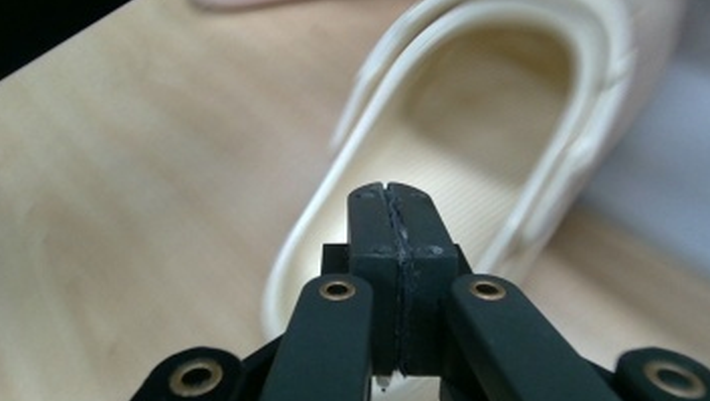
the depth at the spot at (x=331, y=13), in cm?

~32.8 cm

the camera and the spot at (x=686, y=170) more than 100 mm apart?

yes

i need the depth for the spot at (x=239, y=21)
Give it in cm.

~33.9 cm

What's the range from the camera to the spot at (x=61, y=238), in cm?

~25.3 cm

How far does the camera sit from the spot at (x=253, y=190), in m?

~0.253 m

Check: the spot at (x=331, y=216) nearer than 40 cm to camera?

yes

